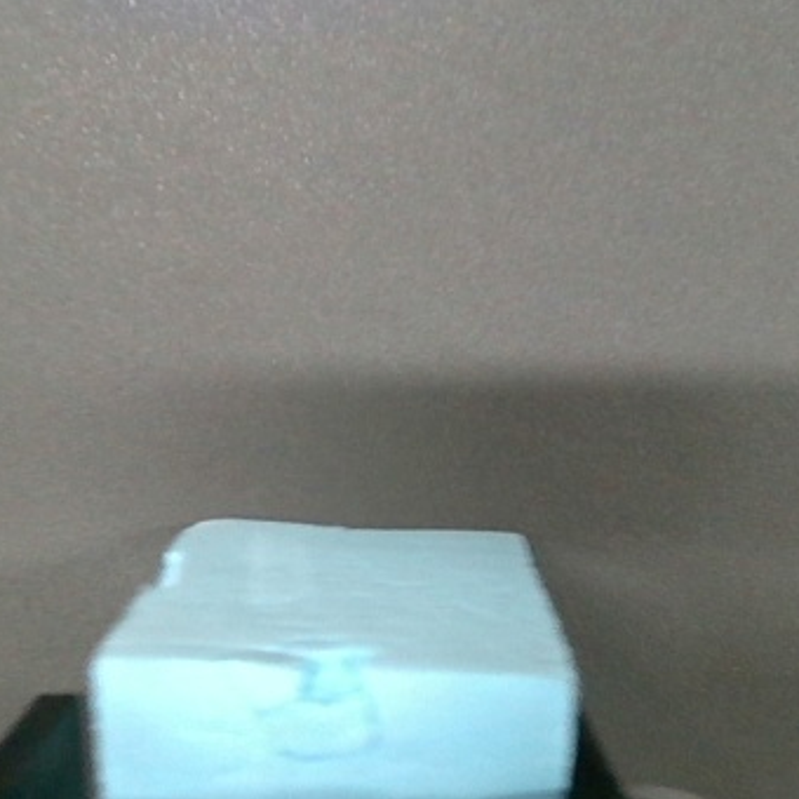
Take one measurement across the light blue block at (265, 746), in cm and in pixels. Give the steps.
Real size ≈ 5.8 cm
Edges: (95, 746), (572, 746)
Apparent size = 572 − 95 = 477 px
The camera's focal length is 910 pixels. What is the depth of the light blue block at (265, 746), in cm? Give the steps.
Distance from the camera = focal length × real size ÷ apparent size = 910 × 5.8 ÷ 477 = 11.1 cm
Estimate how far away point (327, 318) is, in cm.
15.8
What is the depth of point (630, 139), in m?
0.150
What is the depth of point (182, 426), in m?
0.163
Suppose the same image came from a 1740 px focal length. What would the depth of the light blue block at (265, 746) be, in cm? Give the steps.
Distance from the camera = focal length × real size ÷ apparent size = 1740 × 5.8 ÷ 477 = 21.2 cm
